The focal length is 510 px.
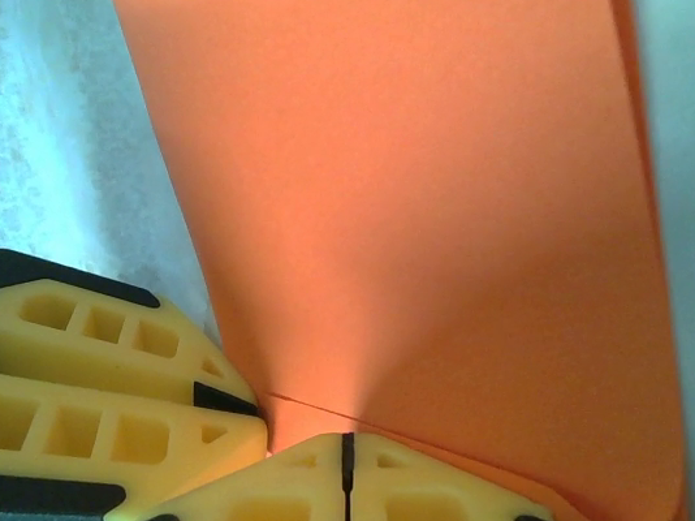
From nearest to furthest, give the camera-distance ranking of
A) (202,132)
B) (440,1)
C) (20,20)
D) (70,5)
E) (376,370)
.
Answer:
(440,1), (376,370), (202,132), (70,5), (20,20)

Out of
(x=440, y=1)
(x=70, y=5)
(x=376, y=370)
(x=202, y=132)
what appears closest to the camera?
(x=440, y=1)

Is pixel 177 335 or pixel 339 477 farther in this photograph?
pixel 177 335

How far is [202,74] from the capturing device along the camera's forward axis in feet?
0.347

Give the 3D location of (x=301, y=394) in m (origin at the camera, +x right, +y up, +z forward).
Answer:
(-0.009, -0.027, 0.105)

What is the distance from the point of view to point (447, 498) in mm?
70

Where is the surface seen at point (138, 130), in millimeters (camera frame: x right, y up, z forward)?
(-55, 34, 135)

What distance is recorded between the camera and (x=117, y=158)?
0.491 feet

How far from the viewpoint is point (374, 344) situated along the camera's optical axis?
85mm

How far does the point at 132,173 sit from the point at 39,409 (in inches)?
2.97

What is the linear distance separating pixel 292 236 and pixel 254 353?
0.115 feet

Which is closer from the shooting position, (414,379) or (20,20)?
(414,379)

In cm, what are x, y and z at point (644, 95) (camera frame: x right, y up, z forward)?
(2.8, 1.6, 4.9)

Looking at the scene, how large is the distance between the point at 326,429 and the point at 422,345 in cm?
3.5

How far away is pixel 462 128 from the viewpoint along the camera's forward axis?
6.4 cm

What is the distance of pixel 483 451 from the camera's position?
73 mm

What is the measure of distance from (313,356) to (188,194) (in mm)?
52

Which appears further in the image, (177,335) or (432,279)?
(177,335)

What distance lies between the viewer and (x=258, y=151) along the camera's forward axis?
0.317 ft

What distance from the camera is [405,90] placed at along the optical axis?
0.069m

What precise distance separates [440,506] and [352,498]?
0.041 feet

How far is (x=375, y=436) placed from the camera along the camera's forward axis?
0.087 metres

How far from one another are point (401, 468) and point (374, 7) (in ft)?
0.217
